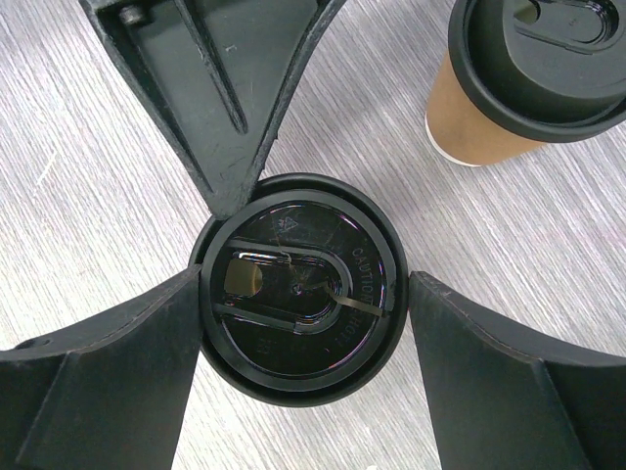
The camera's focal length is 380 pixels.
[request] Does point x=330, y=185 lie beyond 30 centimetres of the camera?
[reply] Nope
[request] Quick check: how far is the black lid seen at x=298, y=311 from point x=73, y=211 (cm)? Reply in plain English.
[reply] Straight-line distance, the black lid seen at x=298, y=311 to point x=73, y=211: 18.5 centimetres.
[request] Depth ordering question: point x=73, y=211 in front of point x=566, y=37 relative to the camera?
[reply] Nope
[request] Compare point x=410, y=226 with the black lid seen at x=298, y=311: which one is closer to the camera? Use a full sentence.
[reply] Measured from the camera, the closer of point x=410, y=226 and the black lid seen at x=298, y=311 is the black lid seen at x=298, y=311.
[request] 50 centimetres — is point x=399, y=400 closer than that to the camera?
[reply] Yep
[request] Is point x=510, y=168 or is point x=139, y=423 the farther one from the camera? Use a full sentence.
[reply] Looking at point x=510, y=168 and point x=139, y=423, the one further back is point x=510, y=168.
